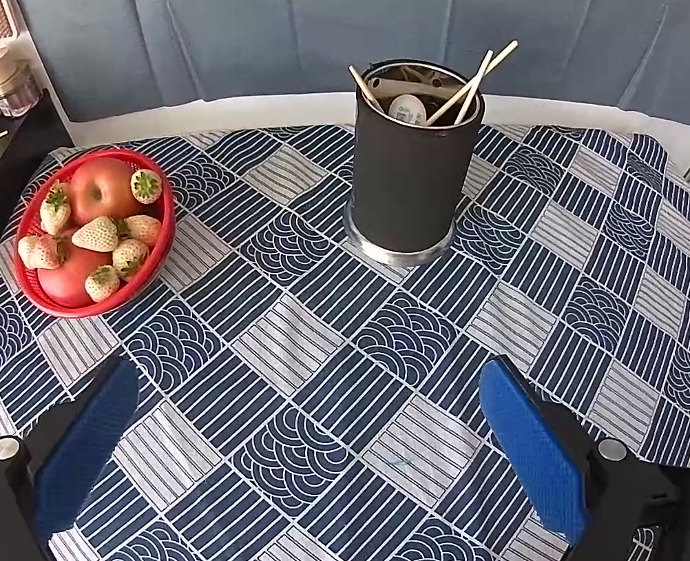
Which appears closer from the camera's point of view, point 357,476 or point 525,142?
point 357,476

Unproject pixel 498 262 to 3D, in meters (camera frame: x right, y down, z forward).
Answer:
(0.160, -0.017, 0.421)

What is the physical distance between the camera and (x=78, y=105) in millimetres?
517

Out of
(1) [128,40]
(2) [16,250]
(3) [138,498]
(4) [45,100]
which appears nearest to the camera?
(3) [138,498]

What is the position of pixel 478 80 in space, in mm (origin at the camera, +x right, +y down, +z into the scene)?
(112, -159, 307)

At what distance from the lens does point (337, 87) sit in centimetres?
54.7

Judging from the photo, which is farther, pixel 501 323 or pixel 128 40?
pixel 128 40

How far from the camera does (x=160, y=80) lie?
504 millimetres

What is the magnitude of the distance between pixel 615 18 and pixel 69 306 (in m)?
0.758

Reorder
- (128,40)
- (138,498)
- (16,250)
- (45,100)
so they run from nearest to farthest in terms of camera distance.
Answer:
(138,498)
(16,250)
(128,40)
(45,100)

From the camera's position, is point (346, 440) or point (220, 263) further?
point (220, 263)

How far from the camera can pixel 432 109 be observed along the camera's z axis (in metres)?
0.366

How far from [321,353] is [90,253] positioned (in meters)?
0.219

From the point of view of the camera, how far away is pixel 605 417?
33.2 centimetres

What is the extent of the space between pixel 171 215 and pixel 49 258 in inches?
4.64

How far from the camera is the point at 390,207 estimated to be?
36.3 centimetres

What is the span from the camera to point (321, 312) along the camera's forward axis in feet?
1.263

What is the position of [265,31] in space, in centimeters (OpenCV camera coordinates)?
(-9.5, -31.2, 46.1)

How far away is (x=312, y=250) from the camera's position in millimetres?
420

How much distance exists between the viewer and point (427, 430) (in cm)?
33.1

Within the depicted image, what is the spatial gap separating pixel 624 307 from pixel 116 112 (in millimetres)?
730

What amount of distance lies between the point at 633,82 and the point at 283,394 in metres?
0.691

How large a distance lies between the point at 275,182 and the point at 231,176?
0.179ft
